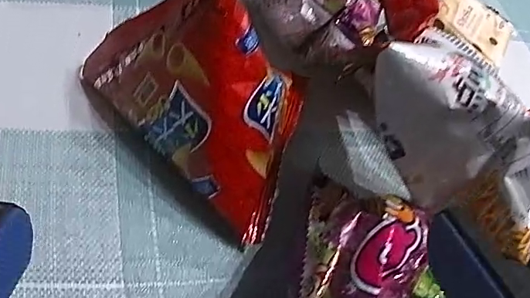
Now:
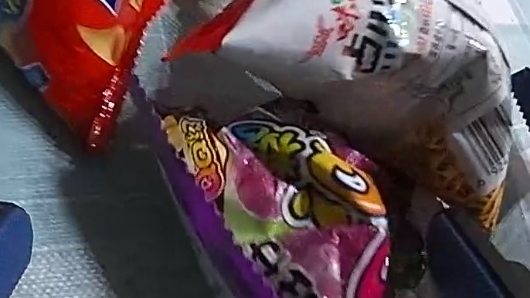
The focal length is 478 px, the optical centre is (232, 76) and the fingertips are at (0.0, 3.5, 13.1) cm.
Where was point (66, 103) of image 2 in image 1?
[229, 207]
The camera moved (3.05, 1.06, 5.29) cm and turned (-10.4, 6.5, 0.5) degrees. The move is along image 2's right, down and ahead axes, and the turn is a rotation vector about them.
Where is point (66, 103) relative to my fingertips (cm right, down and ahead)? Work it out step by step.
Match in image 1: (229, 207)
Lens distortion: small
Corrected for the turn = (229, 207) rotated by (10.4, -6.5, -0.5) degrees = (176, 118)
Parallax in x = 176 - 66 = 110 px
Pixels from centre = 176 - 232 = -56 px
Depth = (focal length * move right - pixels from centre * move ahead) / parallax = (478 * 3.05 - (-56) * 5.29) / 110 = (1457.9 - (-296.24)) / 110 = 1754.14 / 110 = 15.9 cm
Right of the camera ~ -5.8 cm
Down from the camera ~ 0.9 cm
Offset = (right, down, depth) - fingertips = (-5.8, 0.9, 15.9) - (0.0, 3.5, 13.1) = (-5.8, -2.6, 2.8) cm
If I closed now, would that point be between the fingertips? no
